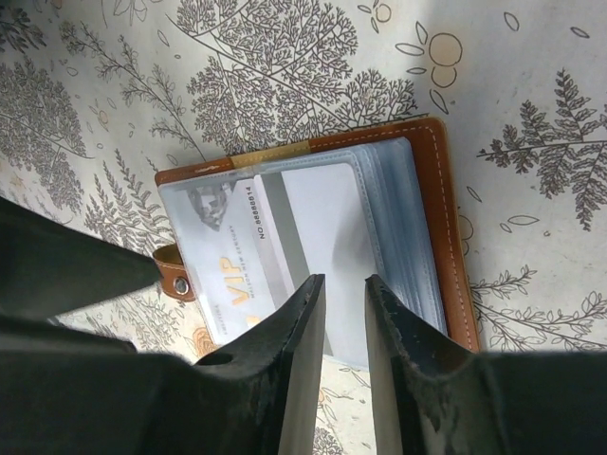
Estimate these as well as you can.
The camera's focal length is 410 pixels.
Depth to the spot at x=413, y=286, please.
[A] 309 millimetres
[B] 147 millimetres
[B] 147 millimetres
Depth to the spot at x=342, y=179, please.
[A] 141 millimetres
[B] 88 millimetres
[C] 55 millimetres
[A] 141 millimetres
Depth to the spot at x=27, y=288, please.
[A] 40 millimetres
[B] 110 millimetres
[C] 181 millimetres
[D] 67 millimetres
[C] 181 millimetres
